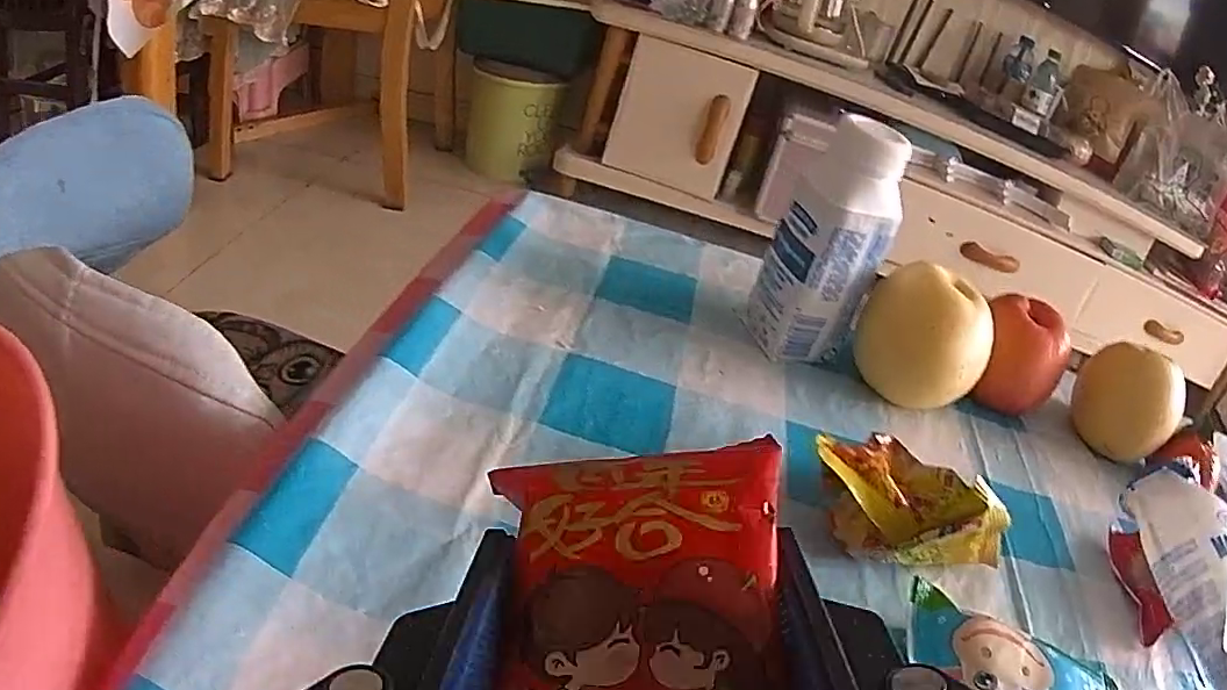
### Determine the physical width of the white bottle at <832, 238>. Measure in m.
0.057

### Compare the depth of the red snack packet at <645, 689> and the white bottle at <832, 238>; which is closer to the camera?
red snack packet

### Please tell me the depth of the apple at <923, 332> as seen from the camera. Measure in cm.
35.1

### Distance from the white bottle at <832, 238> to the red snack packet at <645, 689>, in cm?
28.4

